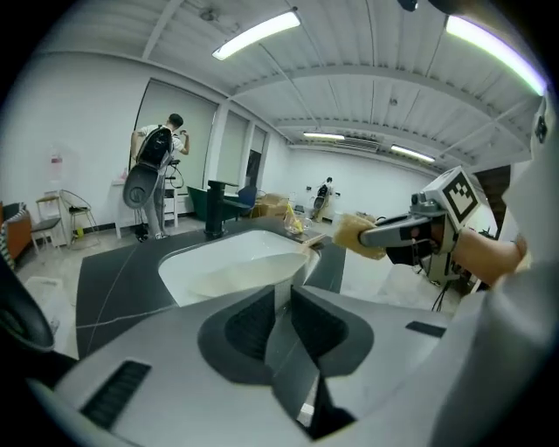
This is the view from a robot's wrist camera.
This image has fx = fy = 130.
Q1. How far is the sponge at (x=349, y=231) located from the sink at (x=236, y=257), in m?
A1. 0.409

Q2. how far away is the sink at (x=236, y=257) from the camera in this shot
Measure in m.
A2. 0.469

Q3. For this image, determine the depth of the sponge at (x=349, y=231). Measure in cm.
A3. 19.7

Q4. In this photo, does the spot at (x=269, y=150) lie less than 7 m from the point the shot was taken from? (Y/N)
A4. Y.

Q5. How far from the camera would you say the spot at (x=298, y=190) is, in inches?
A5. 197.2

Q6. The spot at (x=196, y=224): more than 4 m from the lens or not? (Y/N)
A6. N.

